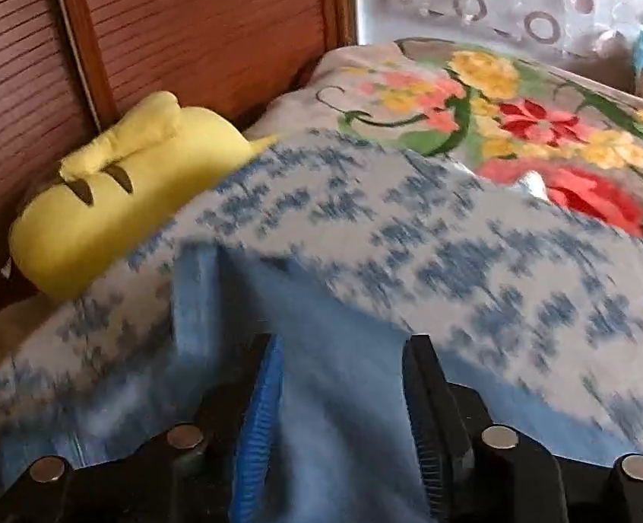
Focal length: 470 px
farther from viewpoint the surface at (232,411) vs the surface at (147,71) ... the surface at (147,71)
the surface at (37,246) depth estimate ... 0.50 m
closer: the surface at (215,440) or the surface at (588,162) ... the surface at (215,440)
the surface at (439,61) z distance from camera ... 1.12 m
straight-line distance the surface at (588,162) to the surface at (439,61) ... 0.49 m
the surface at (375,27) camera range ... 2.11 m
